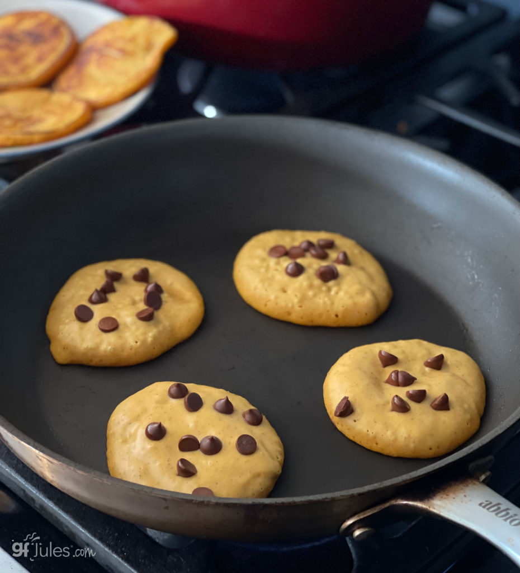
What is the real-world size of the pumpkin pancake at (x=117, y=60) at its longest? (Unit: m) 0.085 m
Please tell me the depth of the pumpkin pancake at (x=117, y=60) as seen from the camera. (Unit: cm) 64.4 cm
